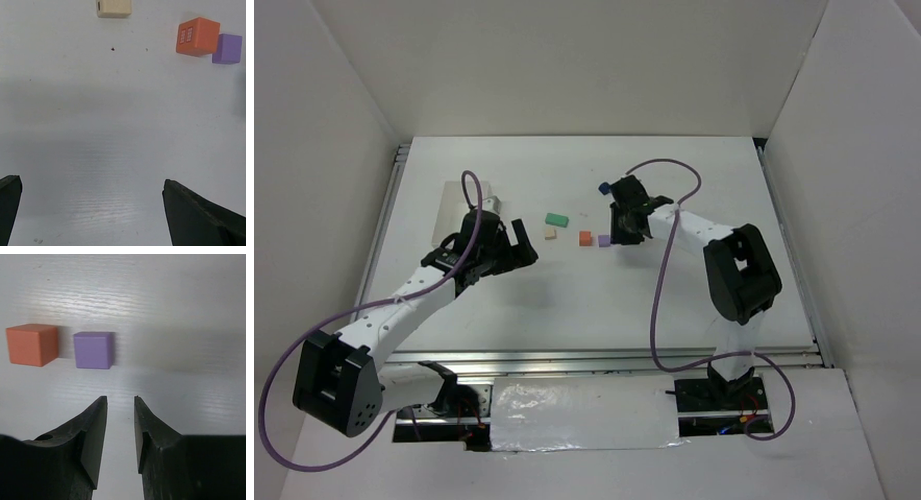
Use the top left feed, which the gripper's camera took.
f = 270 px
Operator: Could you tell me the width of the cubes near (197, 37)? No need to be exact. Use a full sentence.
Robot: The width across the cubes near (197, 37) works out to 42 millimeters.
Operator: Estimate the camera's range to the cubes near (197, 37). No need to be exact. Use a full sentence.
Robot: Looking through the camera, the cubes near (197, 37) is about 260 millimeters away.
